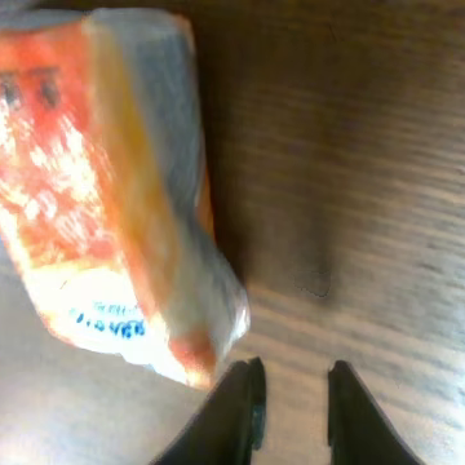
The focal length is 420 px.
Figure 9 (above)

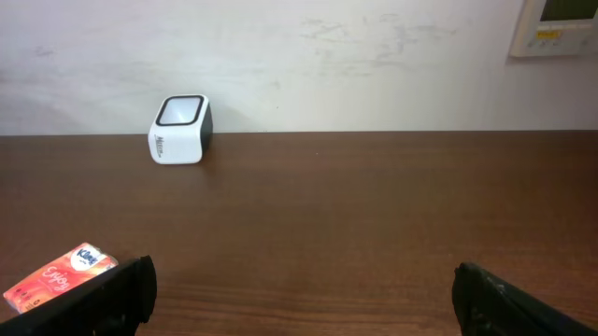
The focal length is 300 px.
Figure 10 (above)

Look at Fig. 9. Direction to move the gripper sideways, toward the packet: left.
